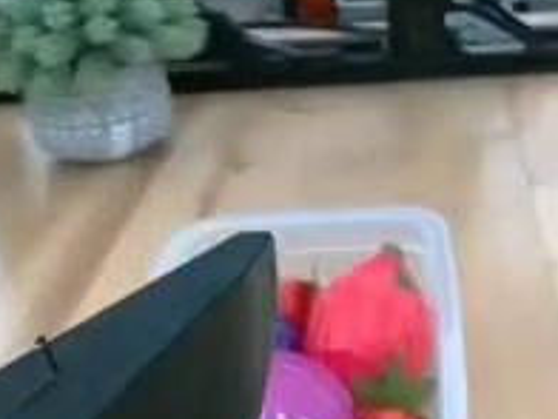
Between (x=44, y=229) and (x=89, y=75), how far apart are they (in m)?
0.099

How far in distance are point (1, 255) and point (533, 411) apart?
1.041 feet

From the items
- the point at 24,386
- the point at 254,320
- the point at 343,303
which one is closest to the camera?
the point at 24,386

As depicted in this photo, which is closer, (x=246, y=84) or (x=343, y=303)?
(x=343, y=303)

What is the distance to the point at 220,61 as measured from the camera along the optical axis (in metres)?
0.761

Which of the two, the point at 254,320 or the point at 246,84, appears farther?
the point at 246,84

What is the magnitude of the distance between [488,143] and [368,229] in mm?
219

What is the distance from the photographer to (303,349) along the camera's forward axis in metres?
0.365

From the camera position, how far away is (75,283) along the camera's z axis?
507 millimetres

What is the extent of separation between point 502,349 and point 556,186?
16.8cm

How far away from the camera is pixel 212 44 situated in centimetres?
75.8

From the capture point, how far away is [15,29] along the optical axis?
23.36 inches

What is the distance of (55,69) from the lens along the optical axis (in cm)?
59.0

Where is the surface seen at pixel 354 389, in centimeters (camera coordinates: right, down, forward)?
(2.8, 6.4, 33.9)

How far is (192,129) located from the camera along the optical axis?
0.693 m

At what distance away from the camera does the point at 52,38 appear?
58.3cm

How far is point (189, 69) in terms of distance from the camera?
0.758 metres

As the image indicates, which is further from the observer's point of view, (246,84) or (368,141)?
(246,84)

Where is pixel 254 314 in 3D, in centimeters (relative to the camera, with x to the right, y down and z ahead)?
(-0.2, 1.1, 10.0)

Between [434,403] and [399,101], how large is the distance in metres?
0.396

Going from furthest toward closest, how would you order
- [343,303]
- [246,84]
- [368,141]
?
1. [246,84]
2. [368,141]
3. [343,303]

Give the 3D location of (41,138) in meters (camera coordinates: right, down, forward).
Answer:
(-0.153, -0.049, 0.645)

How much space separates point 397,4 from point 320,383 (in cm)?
45.4
